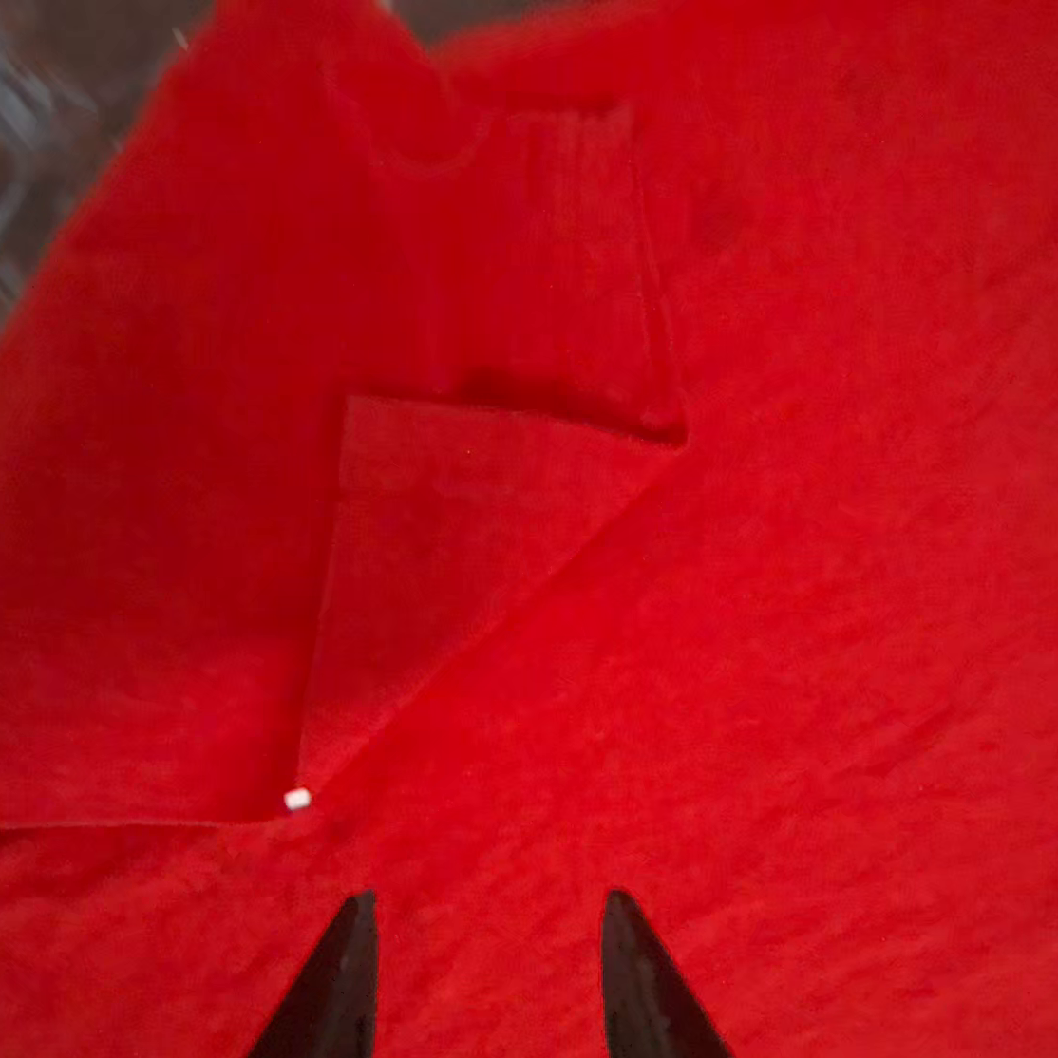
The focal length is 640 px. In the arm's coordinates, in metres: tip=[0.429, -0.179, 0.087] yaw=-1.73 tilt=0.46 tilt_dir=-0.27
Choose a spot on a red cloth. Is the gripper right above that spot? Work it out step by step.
Red cloth: pixel (690, 448)
Going straight down, the gripper lands at: (466, 776)
Offset right in the picture ≈ 0.057 m
Offset up in the picture ≈ 0.078 m
Picture right, in the arm's axes = (cos(yaw), sin(yaw)) = (cos(-1.73), sin(-1.73)) = (-0.159, -0.987)
Picture up, in the arm's axes = (-sin(yaw), cos(yaw)) = (0.987, -0.159)
Move = offset right * picture right + offset up * picture up = 0.057 * (-0.159, -0.987) + 0.078 * (0.987, -0.159) = (0.068, -0.069) m
Target = tip + move = (0.429, -0.179) + (0.068, -0.069) = (0.497, -0.248) m
Distance to move = sqrt(0.068^2 + (-0.069)^2) = 0.097 m
Lined up (within 0.02 m)? 0.097 >= 0.02, so no
